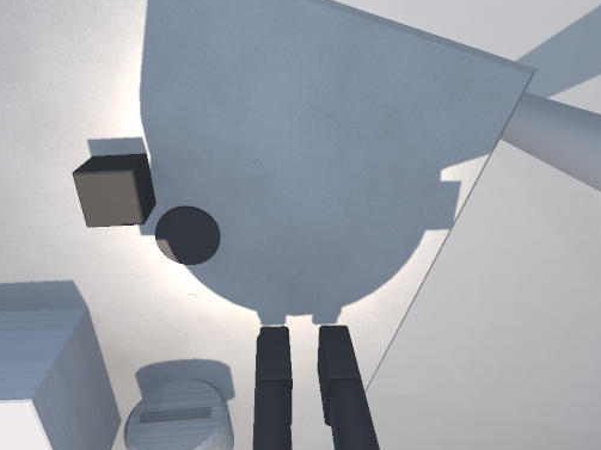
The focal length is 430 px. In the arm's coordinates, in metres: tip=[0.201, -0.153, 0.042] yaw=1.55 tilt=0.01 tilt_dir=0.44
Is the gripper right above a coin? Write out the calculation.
Coin: at (188, 235)
Where the gripper would land: (299, 313)
Error right in the picture: about -0.038 m
Error up in the picture: about 0.035 m
Picture right, in the arm's axes = (cos(yaw), sin(yaw)) = (cos(1.55), sin(1.55)) = (0.021, 1.000)
Picture up, in the arm's axes = (-sin(yaw), cos(yaw)) = (-1.000, 0.021)
Move = error right * picture right + error up * picture up = -0.038 * (0.021, 1.000) + 0.035 * (-1.000, 0.021) = (-0.036, -0.037) m
New position = tip + move = (0.201, -0.153) + (-0.036, -0.037) = (0.165, -0.190) m
Distance to move = sqrt((-0.036)^2 + (-0.037)^2) = 0.052 m
Lined up (within 0.02 m)? 0.052 >= 0.02, so no
